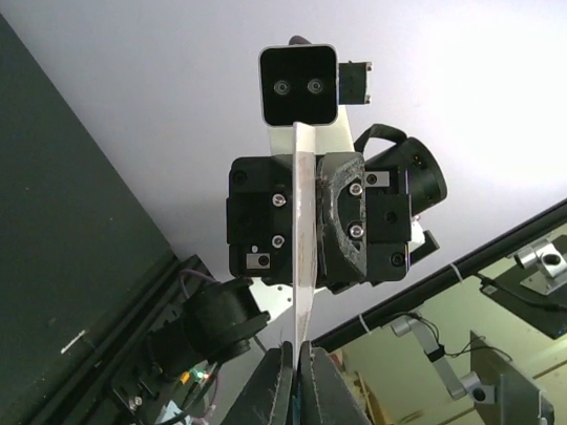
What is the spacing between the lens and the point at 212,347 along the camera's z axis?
1.509ft

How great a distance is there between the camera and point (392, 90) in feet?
2.344

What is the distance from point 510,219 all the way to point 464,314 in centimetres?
186.2

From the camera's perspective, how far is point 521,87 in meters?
0.699

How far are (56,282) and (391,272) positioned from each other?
381 millimetres

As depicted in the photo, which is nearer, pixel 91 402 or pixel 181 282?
pixel 91 402

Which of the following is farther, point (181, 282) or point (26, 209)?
point (181, 282)

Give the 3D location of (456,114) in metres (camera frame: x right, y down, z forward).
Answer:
(0.303, -0.171, 0.716)

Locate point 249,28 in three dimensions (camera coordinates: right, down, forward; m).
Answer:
(-0.058, -0.314, 0.712)

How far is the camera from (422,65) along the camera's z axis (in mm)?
701

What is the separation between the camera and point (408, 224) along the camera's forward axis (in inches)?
9.00

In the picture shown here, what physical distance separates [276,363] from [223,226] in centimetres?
72.5

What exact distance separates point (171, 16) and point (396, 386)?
3105mm

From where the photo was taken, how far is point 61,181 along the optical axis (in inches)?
21.74

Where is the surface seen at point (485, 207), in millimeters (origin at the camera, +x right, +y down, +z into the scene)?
(377, -10, 756)

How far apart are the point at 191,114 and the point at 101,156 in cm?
17.1

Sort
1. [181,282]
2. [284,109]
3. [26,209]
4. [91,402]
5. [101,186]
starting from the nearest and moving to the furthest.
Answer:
[284,109]
[91,402]
[26,209]
[101,186]
[181,282]

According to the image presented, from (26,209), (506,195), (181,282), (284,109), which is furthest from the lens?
(506,195)

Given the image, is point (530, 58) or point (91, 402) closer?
point (91, 402)

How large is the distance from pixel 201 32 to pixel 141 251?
388 millimetres

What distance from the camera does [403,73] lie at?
0.706 meters

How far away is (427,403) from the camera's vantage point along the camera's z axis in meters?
3.122

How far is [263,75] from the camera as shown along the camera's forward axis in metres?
0.223
